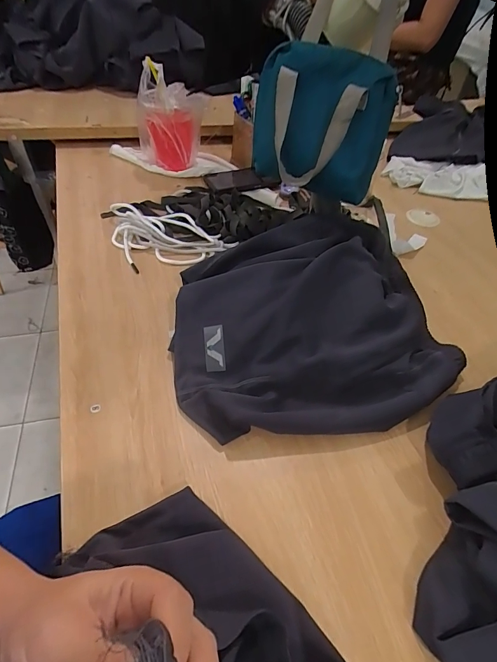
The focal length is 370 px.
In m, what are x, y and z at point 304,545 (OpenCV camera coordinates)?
(0.053, 0.205, 0.353)

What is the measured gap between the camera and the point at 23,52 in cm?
97.9

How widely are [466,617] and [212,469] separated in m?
0.250

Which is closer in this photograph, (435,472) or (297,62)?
(435,472)

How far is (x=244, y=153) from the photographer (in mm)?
878

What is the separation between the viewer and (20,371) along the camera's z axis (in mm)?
1342

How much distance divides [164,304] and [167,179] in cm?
40.0

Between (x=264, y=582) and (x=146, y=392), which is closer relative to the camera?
(x=264, y=582)

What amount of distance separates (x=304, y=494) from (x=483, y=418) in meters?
0.201

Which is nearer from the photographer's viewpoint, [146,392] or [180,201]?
[146,392]

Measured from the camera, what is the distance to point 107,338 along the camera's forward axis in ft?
1.650

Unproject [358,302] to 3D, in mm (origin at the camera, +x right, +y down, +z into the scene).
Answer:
(142, -37, 478)

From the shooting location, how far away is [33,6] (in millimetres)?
1036

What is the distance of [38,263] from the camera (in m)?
1.195

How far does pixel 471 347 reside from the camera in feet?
1.764

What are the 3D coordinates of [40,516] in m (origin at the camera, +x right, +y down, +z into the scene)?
(-0.245, 0.219, 0.435)

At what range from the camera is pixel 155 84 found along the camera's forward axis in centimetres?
74.1

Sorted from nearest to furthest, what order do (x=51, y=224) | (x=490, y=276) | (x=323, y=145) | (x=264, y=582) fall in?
(x=264, y=582), (x=323, y=145), (x=490, y=276), (x=51, y=224)

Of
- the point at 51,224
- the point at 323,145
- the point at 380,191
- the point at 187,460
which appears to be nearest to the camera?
the point at 187,460

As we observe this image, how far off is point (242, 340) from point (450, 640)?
0.331 meters

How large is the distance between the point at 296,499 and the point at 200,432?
0.415 feet

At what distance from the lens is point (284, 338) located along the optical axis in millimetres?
449

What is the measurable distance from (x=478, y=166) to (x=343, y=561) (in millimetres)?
894
